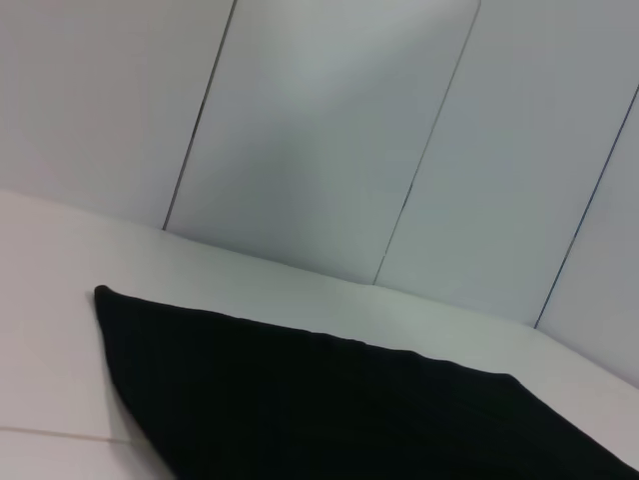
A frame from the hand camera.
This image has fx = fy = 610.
What distance separates the spot at pixel (463, 148) from the camera? No need to be exact. Say it as you would aloud. One thousand fifty-eight millimetres
Which one's nearer, the spot at pixel (619, 94) or the spot at pixel (626, 394)? The spot at pixel (626, 394)
Which object has the greater depth, the spot at pixel (504, 255) or the spot at pixel (228, 442)? The spot at pixel (504, 255)
Compute the depth of the spot at pixel (398, 118) in camera coordinates. No need to be exact. Say it as you would aloud. One thousand three millimetres
Can you tell how far the spot at pixel (437, 64) is from the camera? No need to be exact. Say it as you would aloud. Nine hundred ninety-eight millimetres
